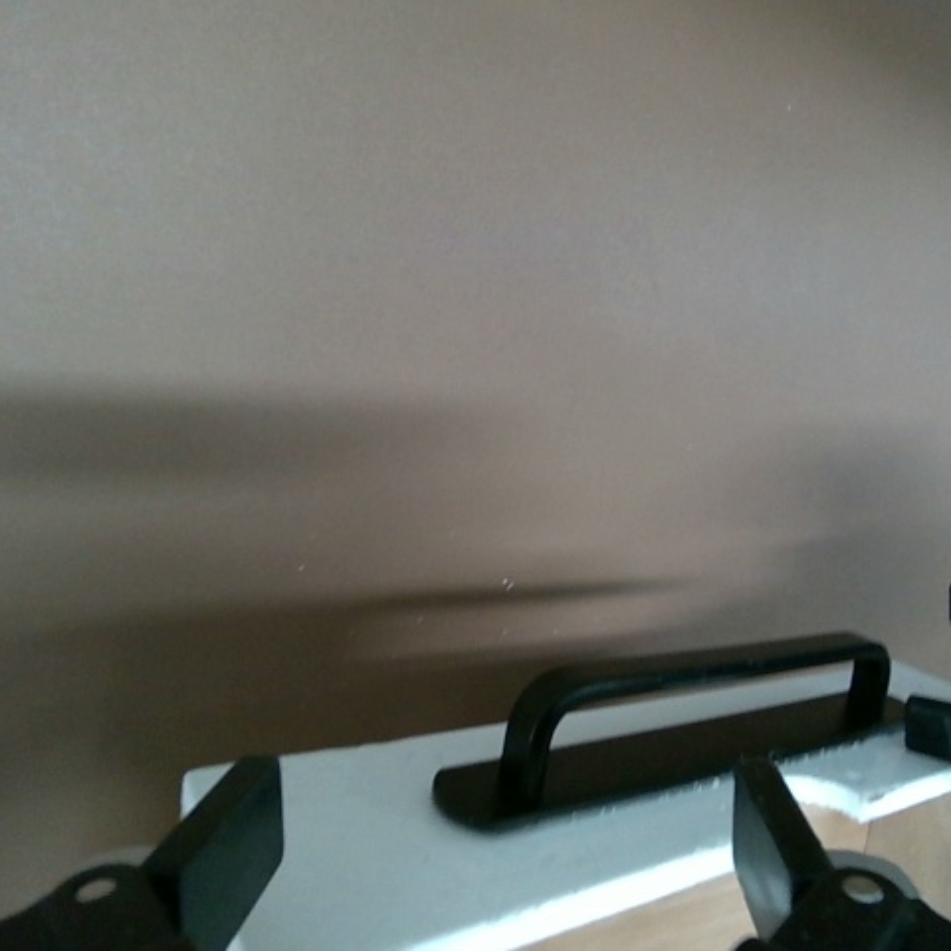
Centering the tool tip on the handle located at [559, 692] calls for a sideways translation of 0.010 m to the right.
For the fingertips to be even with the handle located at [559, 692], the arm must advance 0.065 m.
